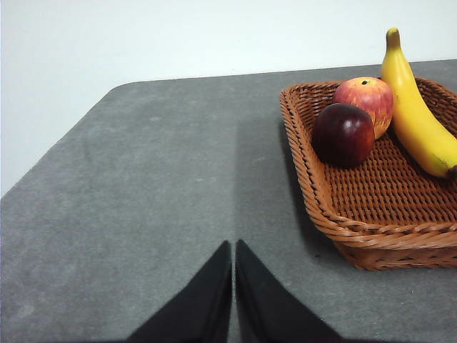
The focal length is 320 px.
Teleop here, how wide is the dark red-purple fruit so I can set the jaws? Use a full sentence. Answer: The dark red-purple fruit is approximately 6.2 centimetres in width.
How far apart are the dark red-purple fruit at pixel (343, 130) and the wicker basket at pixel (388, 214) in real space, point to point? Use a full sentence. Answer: The 3D distance between the dark red-purple fruit at pixel (343, 130) and the wicker basket at pixel (388, 214) comes to 9.1 centimetres.
